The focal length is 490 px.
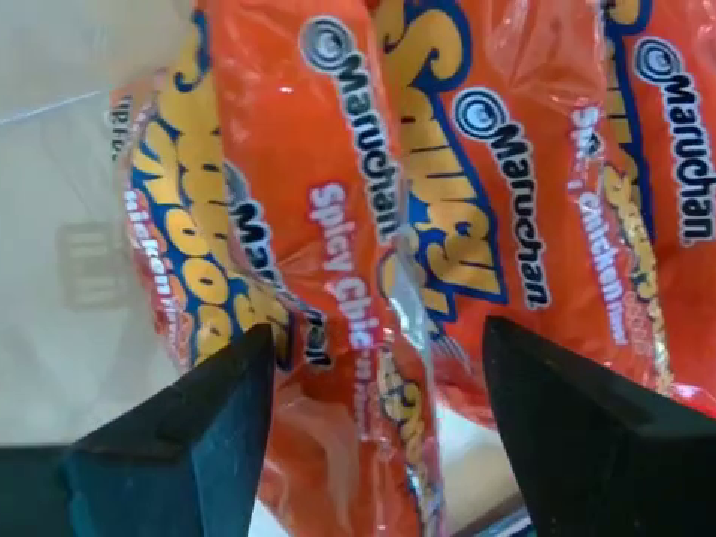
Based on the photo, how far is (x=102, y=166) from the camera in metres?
0.161

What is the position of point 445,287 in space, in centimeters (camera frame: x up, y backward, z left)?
(-0.4, -10.9, -1.9)

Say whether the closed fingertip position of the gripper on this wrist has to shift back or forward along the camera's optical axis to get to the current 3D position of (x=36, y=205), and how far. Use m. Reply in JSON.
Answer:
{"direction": "forward", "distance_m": 0.046}

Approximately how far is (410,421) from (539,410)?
26 millimetres

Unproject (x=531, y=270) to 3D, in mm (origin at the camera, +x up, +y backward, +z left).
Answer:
(0, -101, -35)

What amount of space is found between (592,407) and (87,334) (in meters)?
0.163

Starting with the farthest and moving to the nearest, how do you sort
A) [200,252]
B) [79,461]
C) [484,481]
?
[484,481], [200,252], [79,461]

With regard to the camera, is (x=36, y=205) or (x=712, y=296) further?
(x=36, y=205)

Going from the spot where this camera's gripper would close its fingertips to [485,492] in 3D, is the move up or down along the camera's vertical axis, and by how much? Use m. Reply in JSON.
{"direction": "down", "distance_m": 0.093}

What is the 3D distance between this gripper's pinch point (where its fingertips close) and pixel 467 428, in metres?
0.147

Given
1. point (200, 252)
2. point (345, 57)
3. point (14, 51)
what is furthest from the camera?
point (14, 51)

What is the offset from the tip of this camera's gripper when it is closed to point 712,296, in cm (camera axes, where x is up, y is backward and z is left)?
(1.2, -0.6, -7.8)

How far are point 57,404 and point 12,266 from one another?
0.052 m

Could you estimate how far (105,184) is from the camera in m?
0.162

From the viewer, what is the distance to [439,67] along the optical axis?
0.303 feet

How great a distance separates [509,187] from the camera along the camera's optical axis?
96 millimetres

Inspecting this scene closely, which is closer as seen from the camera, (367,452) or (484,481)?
(367,452)

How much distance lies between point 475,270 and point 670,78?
5.8cm

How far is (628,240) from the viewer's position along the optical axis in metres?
0.101

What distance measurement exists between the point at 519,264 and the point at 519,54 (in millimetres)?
40

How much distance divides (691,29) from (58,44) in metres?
0.175

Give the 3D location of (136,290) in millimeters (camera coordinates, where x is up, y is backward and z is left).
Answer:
(-8, -171, 81)

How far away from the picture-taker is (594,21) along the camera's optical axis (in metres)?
0.089

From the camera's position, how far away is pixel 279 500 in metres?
0.107

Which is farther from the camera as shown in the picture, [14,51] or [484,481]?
[484,481]

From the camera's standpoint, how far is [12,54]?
0.482 ft

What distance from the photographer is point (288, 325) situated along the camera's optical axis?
0.098 m
